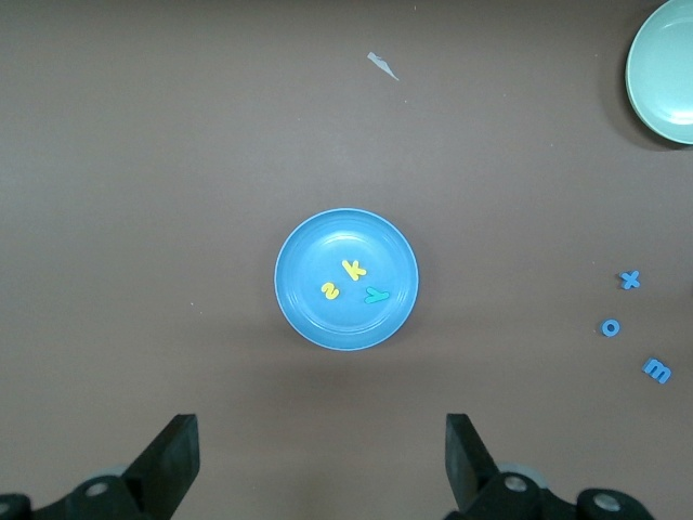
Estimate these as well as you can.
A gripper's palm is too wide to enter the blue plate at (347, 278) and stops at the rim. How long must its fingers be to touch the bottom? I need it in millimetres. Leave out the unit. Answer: 17
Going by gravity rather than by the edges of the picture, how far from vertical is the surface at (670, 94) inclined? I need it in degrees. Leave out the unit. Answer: 89
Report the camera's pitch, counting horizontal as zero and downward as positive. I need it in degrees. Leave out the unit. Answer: 86
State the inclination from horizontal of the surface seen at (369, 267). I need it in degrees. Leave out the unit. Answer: 1
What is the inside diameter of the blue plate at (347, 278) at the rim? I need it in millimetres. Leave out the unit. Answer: 184
